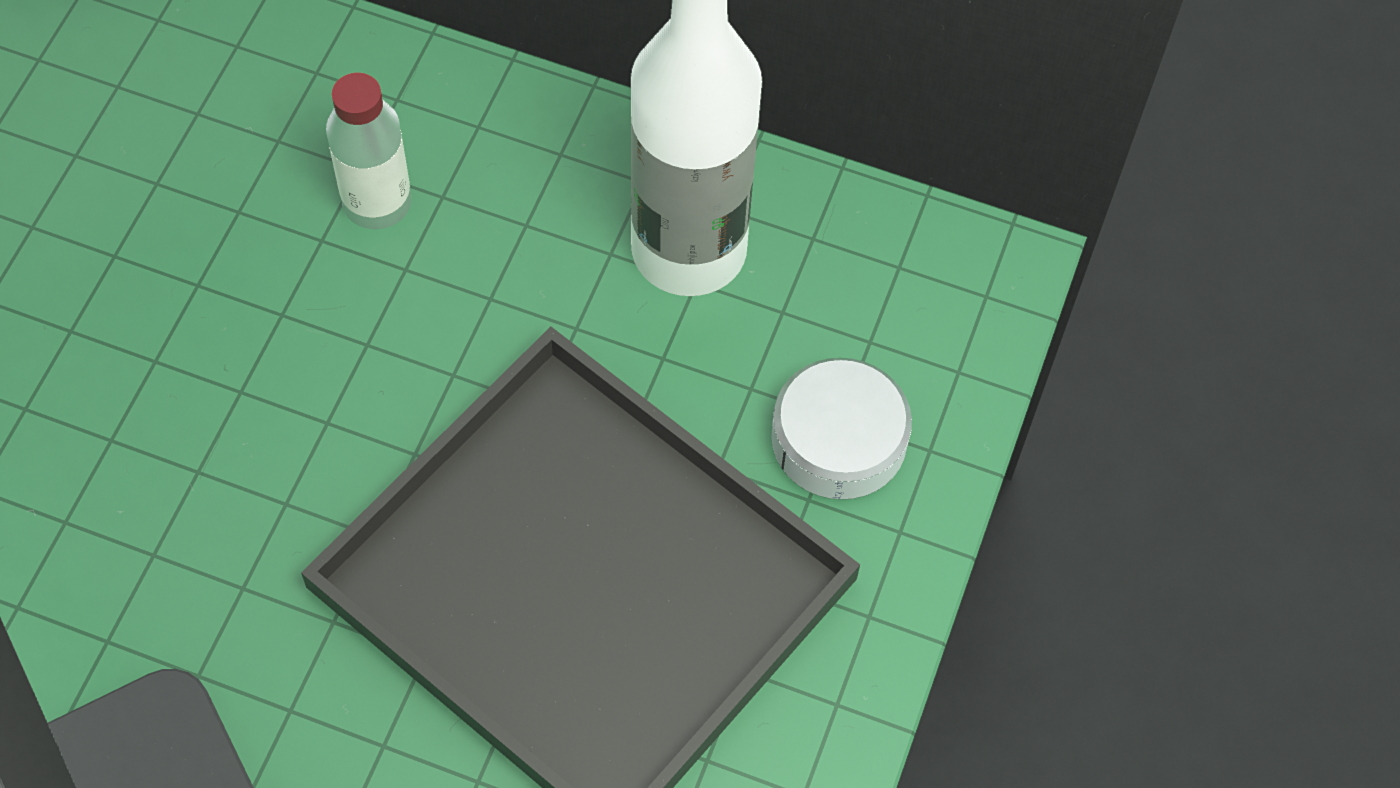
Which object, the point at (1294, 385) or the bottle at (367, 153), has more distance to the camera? The point at (1294, 385)
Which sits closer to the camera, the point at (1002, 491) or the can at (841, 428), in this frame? The can at (841, 428)
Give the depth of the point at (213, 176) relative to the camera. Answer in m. 1.47 m
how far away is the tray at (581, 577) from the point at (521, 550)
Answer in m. 0.04 m
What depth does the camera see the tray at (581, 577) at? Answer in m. 1.34 m
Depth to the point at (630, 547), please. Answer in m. 1.35 m
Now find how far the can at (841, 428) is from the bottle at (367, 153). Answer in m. 0.34 m
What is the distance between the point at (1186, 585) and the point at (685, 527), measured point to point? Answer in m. 1.12 m
